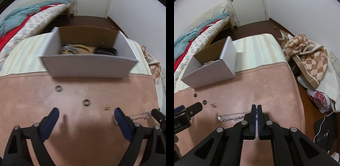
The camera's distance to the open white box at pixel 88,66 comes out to 141 millimetres.
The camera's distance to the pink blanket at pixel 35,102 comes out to 147 millimetres.
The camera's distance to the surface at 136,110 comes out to 145 millimetres.
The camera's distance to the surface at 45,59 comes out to 117 millimetres.
